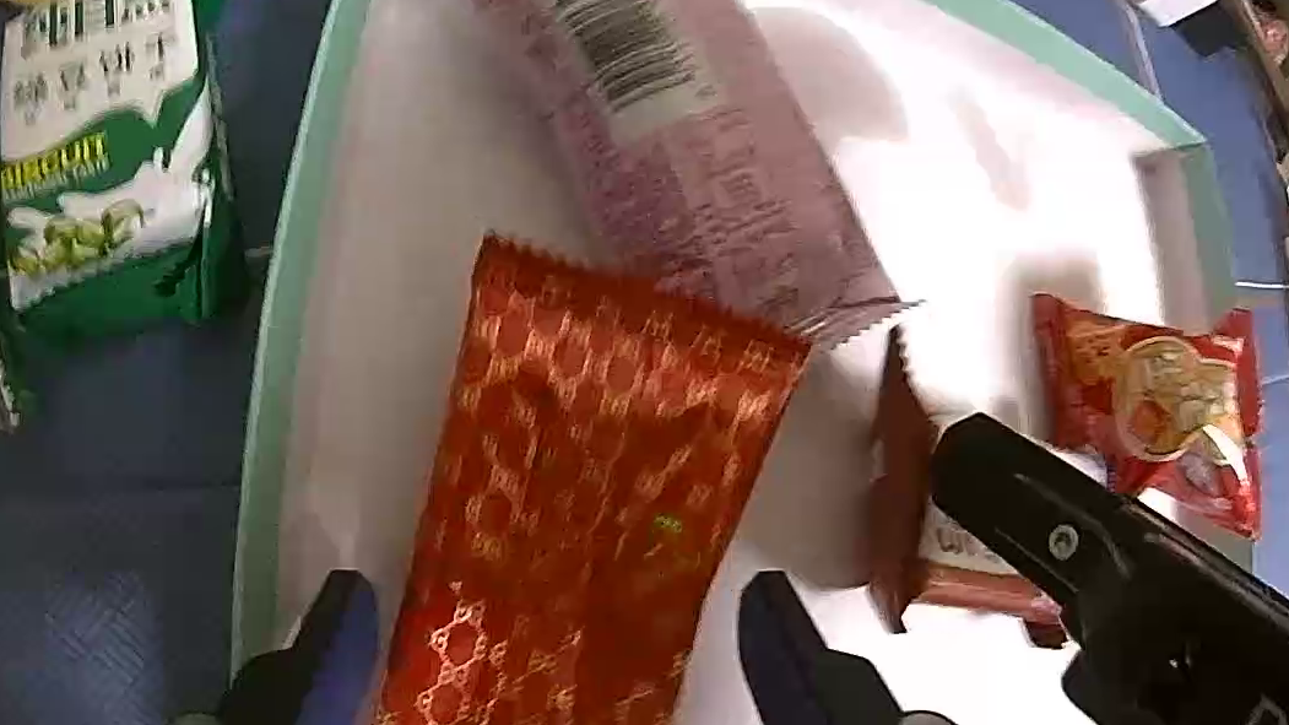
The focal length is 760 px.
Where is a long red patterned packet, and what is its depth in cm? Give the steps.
Location: (613, 411)
Endpoints: (412, 560), (691, 643)
Size in pixels = sqrt((691 - 412)^2 + (643 - 560)^2) = 291 px
Real size ≈ 4.8 cm
Distance = focal length * real size / size in pixels = 760 * 4.8 / 291 = 12.5 cm
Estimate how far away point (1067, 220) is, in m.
0.196
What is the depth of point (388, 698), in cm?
11.6
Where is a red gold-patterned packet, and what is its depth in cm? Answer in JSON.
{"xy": [1165, 406], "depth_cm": 14.5}
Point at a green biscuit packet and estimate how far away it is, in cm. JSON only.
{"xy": [123, 234], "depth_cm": 10.7}
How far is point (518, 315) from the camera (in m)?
0.118
